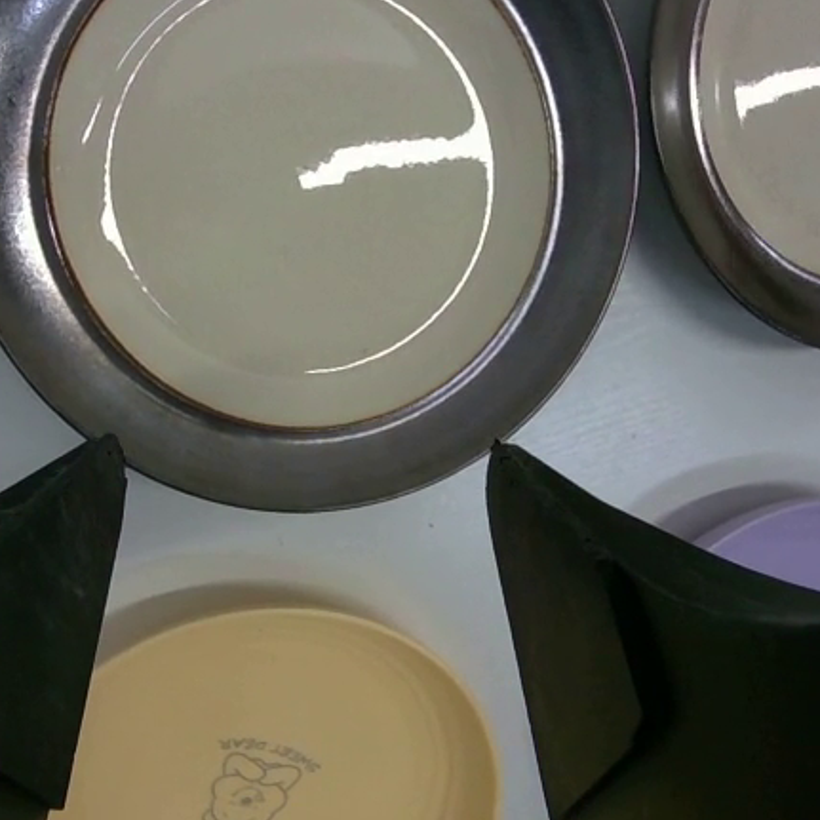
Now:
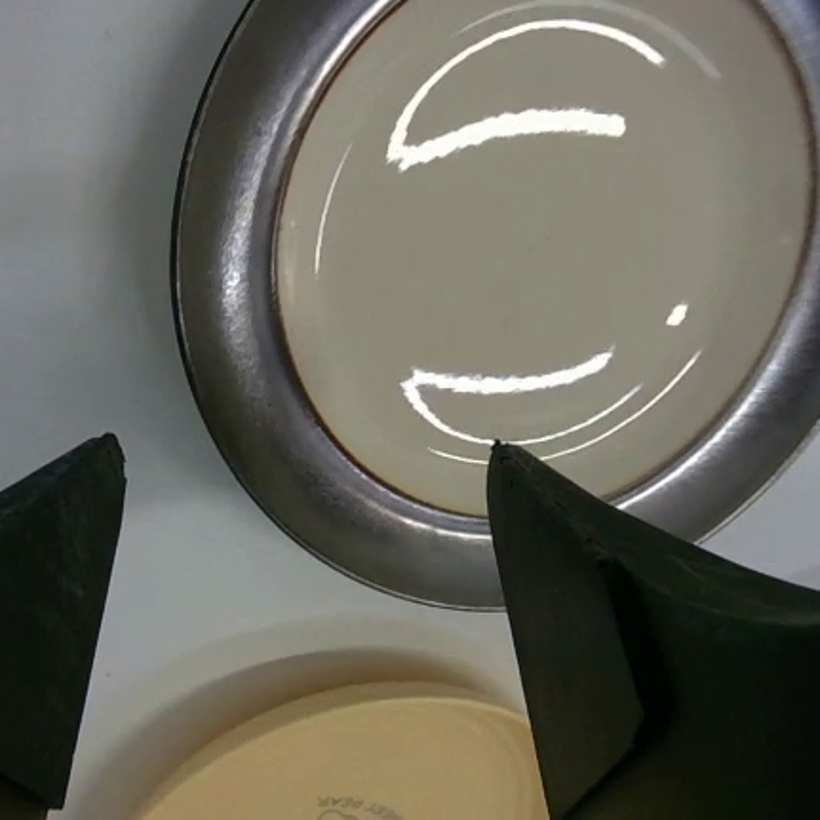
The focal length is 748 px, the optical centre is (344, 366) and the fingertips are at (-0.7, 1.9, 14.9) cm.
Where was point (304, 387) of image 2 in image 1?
[120, 344]
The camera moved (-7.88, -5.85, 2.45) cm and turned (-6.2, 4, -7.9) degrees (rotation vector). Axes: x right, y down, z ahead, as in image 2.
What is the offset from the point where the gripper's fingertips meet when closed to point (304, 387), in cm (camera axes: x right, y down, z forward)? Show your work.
Match in image 1: (120, 344)
Lens distortion: small
Without the rotation = (120, 344) rotated by (6.2, -4, 7.9) degrees = (70, 226)
Shift in x = 70 − 304 = -234 px
Pixels from centre = 70 − 344 = -274 px
Depth = (focal length × move right − pixels from centre × move ahead) ÷ shift = (748 × (-7.88) − (-274) × 2.45) ÷ (-234) = (-5894.24 − (-671.3)) ÷ (-234) = -5222.94 ÷ (-234) = 22.3 cm
Right of the camera = (x − centre x) × depth ÷ focal length = (304 − 344) × 22.3 ÷ 748 = -1.2 cm
Down from the camera = (y − centre y) × depth ÷ focal length = (387 − 366) × 22.3 ÷ 748 = 0.6 cm
From the fingertips = (right, down, depth) − fingertips = (-1.2, 0.6, 22.3) − (-0.7, 1.9, 14.9) = (-0.5, -1.3, 7.4) cm
Between the fingers? no
